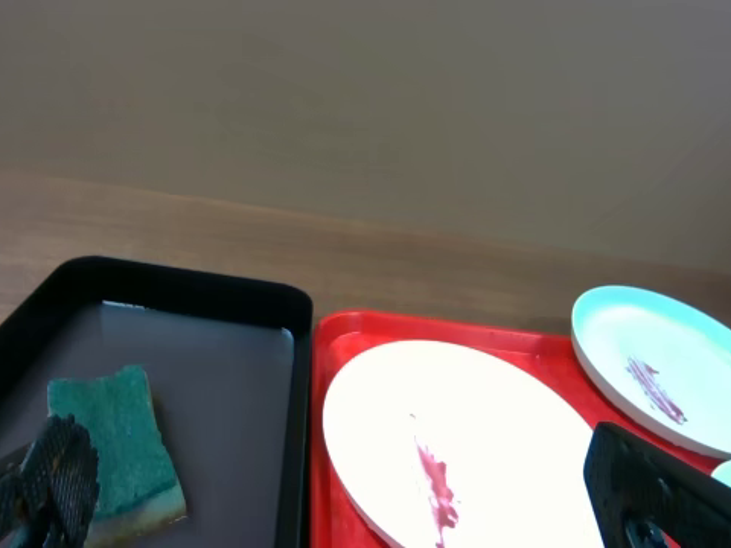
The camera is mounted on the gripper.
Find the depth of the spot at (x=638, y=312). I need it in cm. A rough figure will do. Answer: About 49 cm.
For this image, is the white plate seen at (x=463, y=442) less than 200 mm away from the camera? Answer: No.
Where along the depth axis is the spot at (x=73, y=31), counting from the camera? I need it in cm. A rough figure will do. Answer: About 46 cm.
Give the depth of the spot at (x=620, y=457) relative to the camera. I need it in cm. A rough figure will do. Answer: About 9 cm.
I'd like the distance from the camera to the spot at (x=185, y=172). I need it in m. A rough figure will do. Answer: About 0.55 m.
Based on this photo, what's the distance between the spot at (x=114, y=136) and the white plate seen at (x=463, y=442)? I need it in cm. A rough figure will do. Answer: About 46 cm.
